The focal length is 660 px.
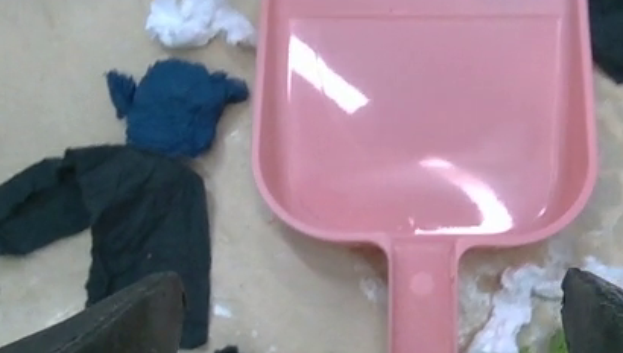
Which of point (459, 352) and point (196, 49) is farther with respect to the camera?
point (196, 49)

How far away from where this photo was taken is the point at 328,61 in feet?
1.025

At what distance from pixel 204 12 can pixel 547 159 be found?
17.1 centimetres

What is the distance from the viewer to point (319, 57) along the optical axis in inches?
12.35

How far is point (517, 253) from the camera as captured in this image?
0.274 metres

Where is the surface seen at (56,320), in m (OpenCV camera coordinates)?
(-0.108, 0.061, 0.289)

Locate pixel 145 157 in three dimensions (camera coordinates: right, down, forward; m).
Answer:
(-0.069, -0.008, 0.286)

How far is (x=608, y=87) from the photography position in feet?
0.962

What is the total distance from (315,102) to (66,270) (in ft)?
0.433

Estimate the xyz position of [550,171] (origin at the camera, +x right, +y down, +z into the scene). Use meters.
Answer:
(0.106, -0.002, 0.284)

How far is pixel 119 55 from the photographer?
1.075ft

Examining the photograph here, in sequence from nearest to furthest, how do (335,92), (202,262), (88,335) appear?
(88,335) < (202,262) < (335,92)

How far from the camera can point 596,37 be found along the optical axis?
0.290 metres

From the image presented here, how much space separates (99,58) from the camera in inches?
12.93

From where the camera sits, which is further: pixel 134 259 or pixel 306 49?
pixel 306 49

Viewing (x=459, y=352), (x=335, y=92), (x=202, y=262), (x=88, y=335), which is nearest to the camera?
(x=88, y=335)

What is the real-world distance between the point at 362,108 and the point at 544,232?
0.326ft

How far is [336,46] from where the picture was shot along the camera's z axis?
313mm

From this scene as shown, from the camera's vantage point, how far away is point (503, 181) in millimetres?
285

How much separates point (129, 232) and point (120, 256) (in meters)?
0.011

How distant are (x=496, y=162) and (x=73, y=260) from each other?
19.1 cm

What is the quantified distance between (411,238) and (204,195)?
9.2 centimetres
